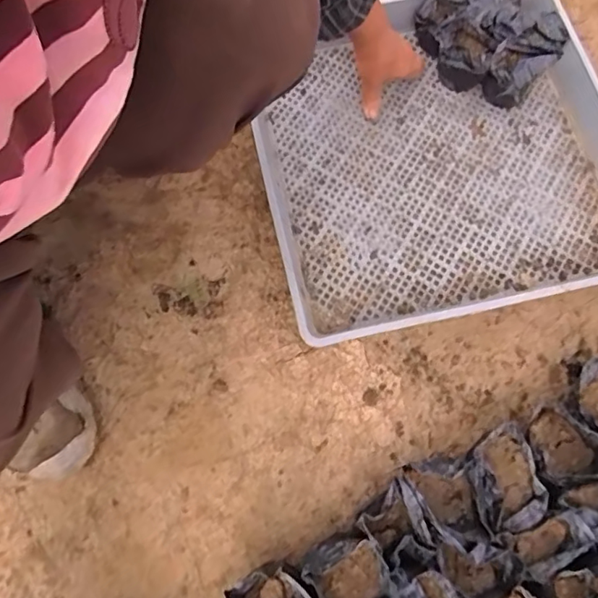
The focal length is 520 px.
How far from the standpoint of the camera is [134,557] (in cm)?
54.4

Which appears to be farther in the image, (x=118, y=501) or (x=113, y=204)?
(x=113, y=204)

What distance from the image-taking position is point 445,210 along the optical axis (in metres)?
0.622

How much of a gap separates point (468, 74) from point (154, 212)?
44.2 cm

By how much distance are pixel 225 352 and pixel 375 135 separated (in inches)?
13.09

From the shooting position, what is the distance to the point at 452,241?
2.006 feet

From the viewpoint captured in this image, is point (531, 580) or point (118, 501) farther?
point (118, 501)

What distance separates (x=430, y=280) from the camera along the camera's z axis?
599 millimetres

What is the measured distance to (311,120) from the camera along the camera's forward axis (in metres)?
0.661

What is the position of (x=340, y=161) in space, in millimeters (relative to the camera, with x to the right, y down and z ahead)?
(53, -175, 644)

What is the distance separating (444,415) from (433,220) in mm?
225

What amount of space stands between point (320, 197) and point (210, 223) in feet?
0.455

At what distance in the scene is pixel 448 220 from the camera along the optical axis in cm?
62.0

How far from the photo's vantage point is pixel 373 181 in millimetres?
636

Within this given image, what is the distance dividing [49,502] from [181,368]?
0.601 ft

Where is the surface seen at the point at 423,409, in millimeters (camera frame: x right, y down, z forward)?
(135, 118, 572)

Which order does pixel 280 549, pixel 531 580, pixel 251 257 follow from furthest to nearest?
pixel 251 257 > pixel 280 549 > pixel 531 580

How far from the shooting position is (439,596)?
0.486 m

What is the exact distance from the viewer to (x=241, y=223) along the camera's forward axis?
0.626 metres

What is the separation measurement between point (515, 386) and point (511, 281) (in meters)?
0.119

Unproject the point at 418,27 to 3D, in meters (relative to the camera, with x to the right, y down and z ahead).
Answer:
(0.160, -0.364, 0.665)

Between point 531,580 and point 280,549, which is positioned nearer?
point 531,580

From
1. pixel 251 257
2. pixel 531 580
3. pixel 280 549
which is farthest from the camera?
pixel 251 257
